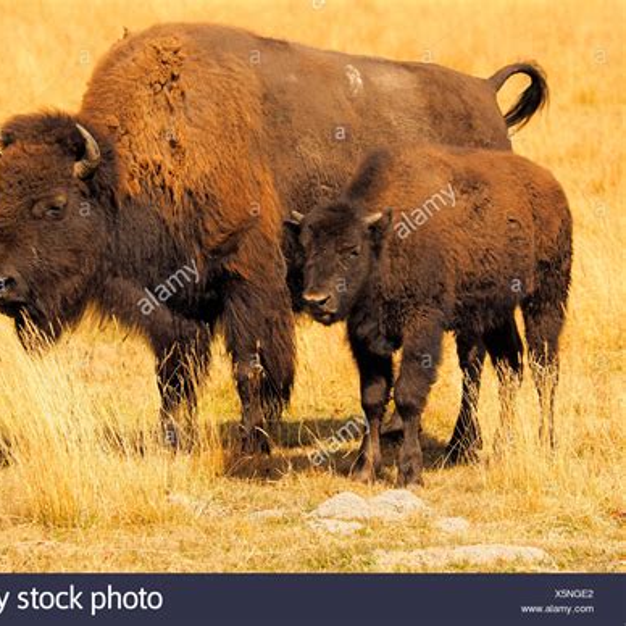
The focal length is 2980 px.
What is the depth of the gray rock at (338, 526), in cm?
1549.2
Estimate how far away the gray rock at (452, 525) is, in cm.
1565.6
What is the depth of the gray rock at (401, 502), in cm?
1632.8
